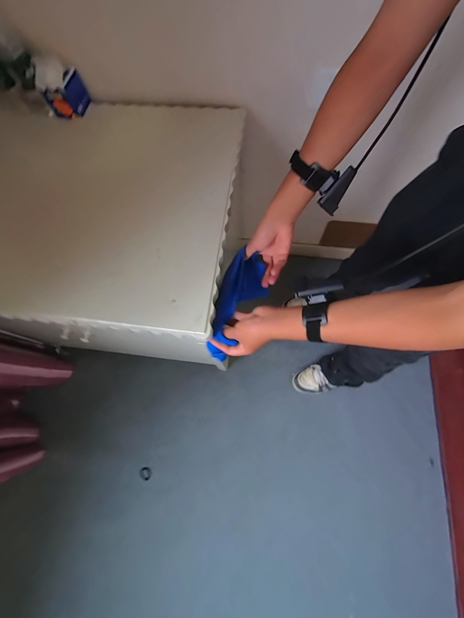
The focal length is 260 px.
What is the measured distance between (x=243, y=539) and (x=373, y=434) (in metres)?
0.575

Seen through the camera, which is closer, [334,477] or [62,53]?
[62,53]

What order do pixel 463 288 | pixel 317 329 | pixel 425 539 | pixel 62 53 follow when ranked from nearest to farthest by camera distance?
pixel 463 288
pixel 317 329
pixel 62 53
pixel 425 539

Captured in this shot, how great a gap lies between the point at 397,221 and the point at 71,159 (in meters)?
0.872

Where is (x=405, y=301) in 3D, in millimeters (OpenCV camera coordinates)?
(201, -9, 304)

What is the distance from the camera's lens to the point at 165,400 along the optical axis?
1.083 m

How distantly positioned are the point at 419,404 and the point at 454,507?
0.328 metres

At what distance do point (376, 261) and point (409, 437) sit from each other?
72.7cm

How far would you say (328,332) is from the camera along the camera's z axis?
36.5cm

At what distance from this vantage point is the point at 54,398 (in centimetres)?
105.4

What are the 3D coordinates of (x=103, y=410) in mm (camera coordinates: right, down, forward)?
(-533, 420, 1086)

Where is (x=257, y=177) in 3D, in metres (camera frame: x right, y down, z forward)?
(0.101, -0.512, 1.022)

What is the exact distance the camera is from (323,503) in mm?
909

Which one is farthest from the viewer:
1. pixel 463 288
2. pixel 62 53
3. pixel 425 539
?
pixel 425 539

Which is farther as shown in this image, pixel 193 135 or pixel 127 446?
pixel 127 446

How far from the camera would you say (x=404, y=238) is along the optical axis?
497mm

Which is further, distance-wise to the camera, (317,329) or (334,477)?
(334,477)

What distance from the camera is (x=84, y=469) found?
1.002 m

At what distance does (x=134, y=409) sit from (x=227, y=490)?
1.570 feet

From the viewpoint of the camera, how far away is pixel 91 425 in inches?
41.87

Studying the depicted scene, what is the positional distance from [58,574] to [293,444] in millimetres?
881

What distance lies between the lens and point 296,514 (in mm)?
908

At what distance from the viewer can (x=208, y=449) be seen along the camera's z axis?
38.84 inches
